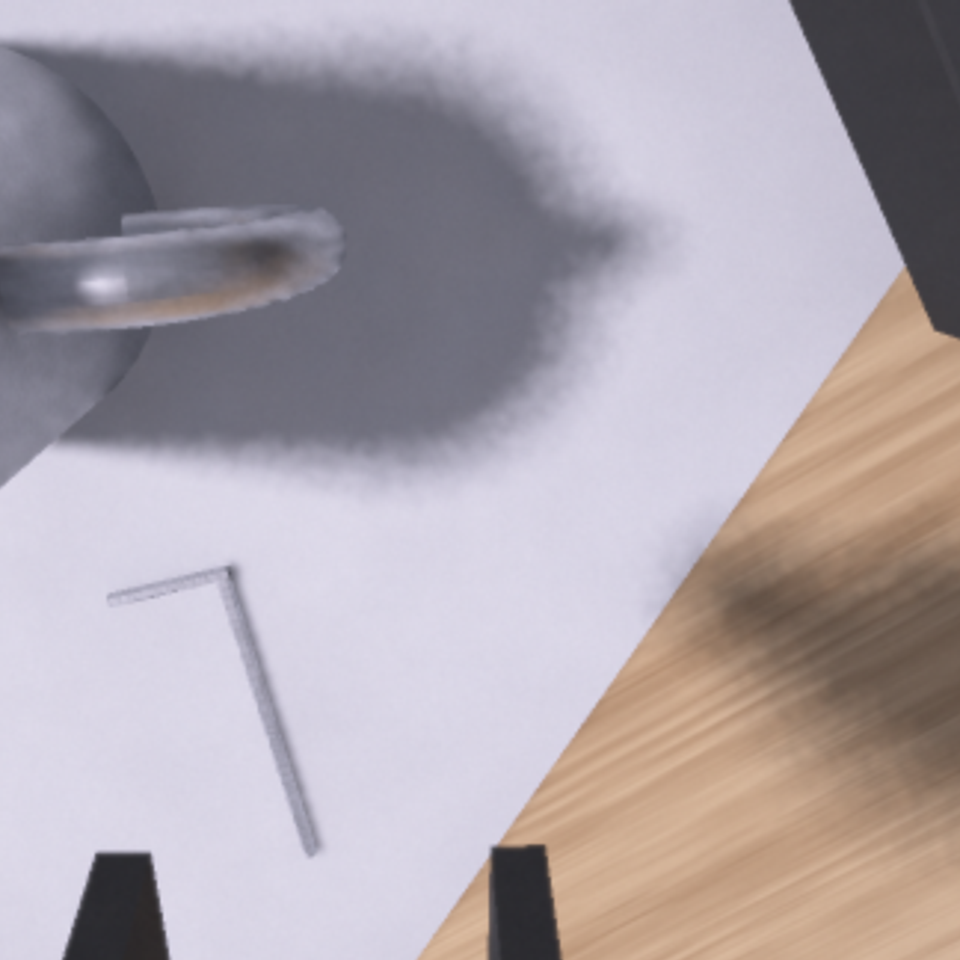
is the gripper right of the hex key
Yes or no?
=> yes
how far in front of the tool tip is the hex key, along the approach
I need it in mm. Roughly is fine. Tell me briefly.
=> Approximately 112 mm.
